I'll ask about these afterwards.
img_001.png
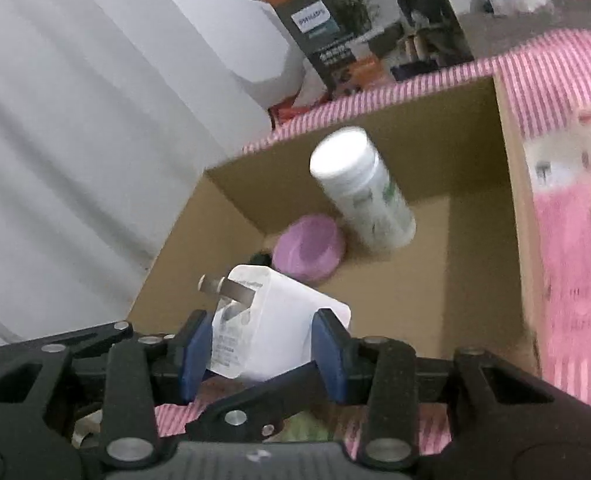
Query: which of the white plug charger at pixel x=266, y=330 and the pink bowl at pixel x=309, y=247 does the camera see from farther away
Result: the pink bowl
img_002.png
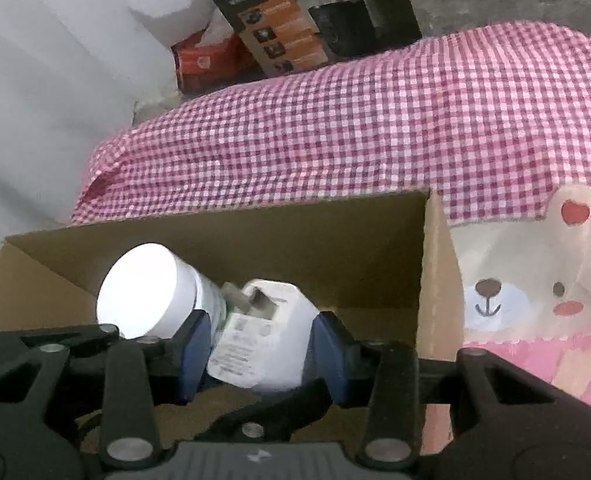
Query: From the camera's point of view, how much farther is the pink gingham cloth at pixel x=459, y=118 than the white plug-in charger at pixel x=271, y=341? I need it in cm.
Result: ~15.1 centimetres
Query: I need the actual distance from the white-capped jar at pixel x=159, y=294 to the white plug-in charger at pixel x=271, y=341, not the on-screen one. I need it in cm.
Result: ~8.0 centimetres
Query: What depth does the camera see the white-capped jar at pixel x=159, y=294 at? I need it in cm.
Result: ~19.2 centimetres
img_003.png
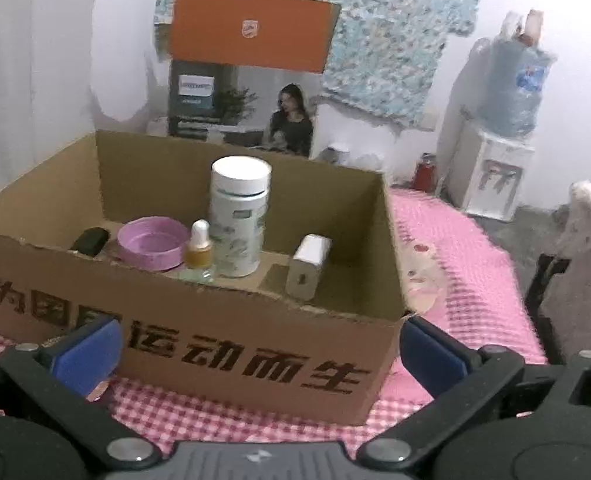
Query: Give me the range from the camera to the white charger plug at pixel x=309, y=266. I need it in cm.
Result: ~40.5 centimetres
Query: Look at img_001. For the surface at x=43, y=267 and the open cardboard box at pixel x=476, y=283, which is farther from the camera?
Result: the surface at x=43, y=267
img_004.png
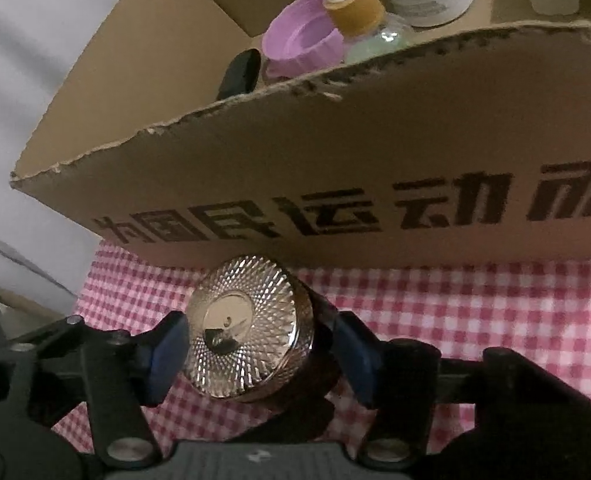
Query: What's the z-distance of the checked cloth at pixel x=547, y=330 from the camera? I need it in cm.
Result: ~13.6 centimetres
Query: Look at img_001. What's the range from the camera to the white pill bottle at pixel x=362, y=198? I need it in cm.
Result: ~35.9 centimetres
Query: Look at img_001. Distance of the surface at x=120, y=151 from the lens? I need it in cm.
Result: ~137.7 centimetres
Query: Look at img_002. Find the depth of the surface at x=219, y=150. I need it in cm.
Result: ~34.9 centimetres
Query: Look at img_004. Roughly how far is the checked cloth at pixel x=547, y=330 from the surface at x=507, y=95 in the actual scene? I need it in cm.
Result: ~9.4 centimetres
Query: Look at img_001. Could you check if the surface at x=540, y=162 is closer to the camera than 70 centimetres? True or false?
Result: true
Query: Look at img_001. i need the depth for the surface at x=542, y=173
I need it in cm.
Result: ~35.2 centimetres
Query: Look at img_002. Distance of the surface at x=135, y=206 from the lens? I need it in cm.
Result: ~35.7 centimetres
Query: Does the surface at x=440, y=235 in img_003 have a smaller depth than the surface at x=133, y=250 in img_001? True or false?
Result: true
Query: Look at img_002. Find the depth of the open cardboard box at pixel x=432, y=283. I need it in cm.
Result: ~14.5 centimetres
